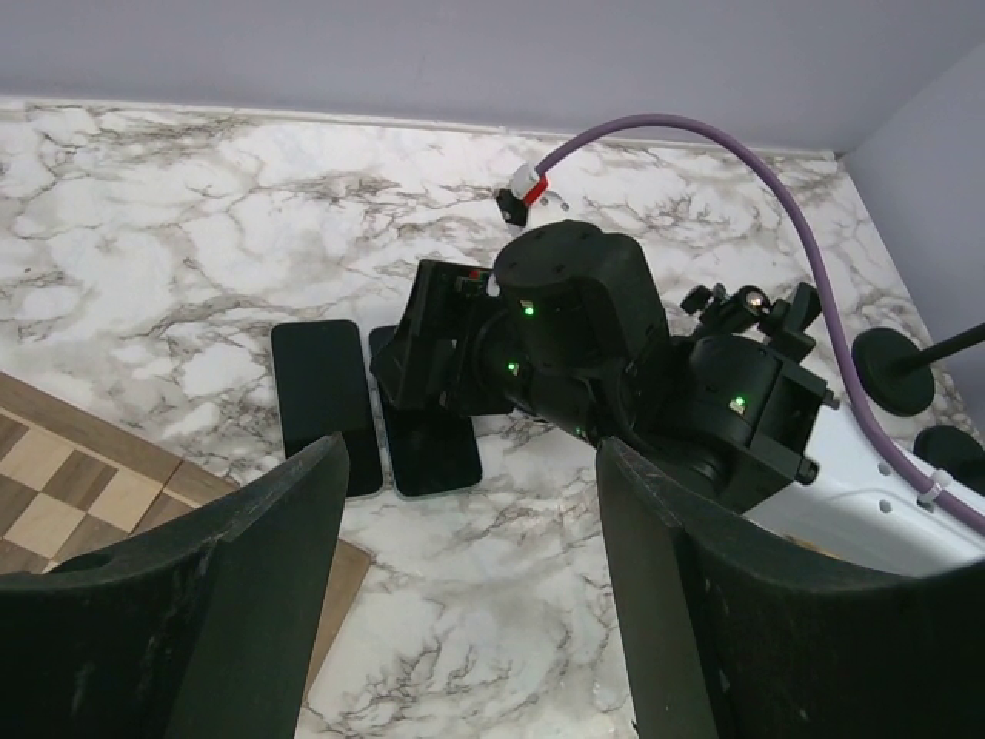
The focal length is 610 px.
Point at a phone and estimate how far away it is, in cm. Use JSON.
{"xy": [319, 368], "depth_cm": 47.3}
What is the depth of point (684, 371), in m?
0.308
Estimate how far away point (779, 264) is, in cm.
72.7
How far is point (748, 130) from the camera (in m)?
0.780
